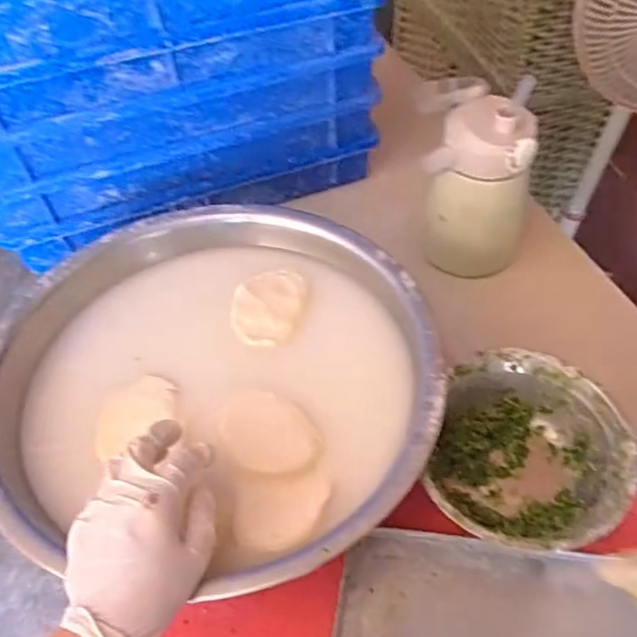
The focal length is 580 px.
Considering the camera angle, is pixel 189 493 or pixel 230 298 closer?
pixel 189 493

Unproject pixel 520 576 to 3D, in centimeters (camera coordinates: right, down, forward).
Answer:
(17.2, 21.9, 45.2)

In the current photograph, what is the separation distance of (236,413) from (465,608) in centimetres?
25.4

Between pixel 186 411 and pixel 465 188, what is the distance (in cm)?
35.7

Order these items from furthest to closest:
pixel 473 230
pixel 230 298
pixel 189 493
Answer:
pixel 473 230 > pixel 230 298 > pixel 189 493

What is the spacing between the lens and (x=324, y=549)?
0.377m

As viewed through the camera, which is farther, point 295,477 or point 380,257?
point 380,257

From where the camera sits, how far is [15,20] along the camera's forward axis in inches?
21.20

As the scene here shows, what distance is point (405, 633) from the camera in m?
0.438

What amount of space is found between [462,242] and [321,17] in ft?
0.874

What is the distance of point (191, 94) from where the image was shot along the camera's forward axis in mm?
638

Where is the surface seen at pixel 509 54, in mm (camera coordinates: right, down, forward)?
(363, -485, 1137)

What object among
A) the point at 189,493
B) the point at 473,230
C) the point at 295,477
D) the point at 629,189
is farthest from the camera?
the point at 629,189

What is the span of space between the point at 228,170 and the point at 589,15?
490 millimetres

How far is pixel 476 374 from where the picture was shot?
53.1 centimetres

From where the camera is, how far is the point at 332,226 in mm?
584

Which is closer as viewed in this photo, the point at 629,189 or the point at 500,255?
the point at 500,255

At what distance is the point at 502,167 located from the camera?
57.6cm

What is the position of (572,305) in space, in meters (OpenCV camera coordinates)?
(0.311, -0.013, 0.691)

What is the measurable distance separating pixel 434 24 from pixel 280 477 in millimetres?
1265

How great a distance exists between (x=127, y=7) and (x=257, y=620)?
540 millimetres

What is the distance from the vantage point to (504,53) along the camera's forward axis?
1155mm

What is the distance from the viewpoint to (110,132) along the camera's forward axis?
0.629m
